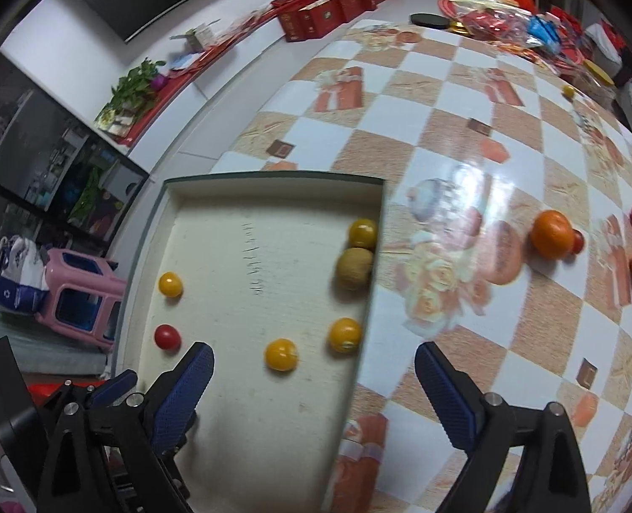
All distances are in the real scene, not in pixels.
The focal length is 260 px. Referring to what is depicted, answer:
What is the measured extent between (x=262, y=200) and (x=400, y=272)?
128mm

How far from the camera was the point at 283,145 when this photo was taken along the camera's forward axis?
24.2 centimetres

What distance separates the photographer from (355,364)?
158mm

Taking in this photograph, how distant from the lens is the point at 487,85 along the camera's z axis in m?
0.215

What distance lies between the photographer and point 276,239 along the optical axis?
0.201m

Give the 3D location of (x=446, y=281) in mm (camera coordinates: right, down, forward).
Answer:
(91, 17, 164)

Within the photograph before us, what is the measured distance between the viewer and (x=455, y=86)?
22.4 centimetres

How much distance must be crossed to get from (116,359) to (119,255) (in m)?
1.282

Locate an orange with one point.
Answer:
(552,234)

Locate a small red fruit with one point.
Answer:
(578, 241)

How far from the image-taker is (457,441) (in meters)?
0.059

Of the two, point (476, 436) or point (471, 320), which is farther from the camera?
point (471, 320)

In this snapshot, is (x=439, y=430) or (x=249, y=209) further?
(x=249, y=209)

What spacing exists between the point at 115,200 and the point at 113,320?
62.9cm

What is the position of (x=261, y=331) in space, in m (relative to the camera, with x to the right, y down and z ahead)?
(-0.040, 0.054, 0.180)

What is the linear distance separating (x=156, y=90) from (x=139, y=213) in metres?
0.745

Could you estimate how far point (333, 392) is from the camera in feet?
0.510

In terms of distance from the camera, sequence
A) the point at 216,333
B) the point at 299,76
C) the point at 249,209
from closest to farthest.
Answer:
the point at 216,333, the point at 249,209, the point at 299,76

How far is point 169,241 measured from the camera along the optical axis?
23.4 cm
